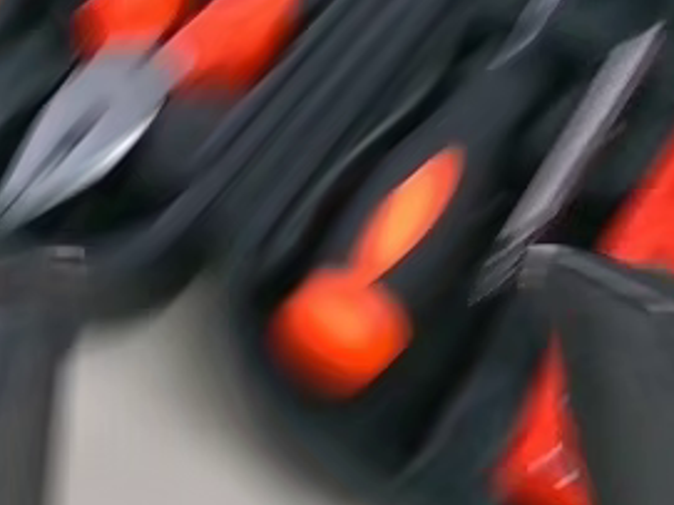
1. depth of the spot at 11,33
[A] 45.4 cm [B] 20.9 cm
B
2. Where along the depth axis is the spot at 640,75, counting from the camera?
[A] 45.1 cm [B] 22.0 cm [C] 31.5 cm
B
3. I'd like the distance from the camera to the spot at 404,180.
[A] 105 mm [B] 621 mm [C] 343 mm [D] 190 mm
D
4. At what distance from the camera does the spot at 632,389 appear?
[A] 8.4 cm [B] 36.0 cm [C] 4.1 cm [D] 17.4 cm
A
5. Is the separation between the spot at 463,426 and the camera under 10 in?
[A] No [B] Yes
B
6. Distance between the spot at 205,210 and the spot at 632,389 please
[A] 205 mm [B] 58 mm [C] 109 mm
C
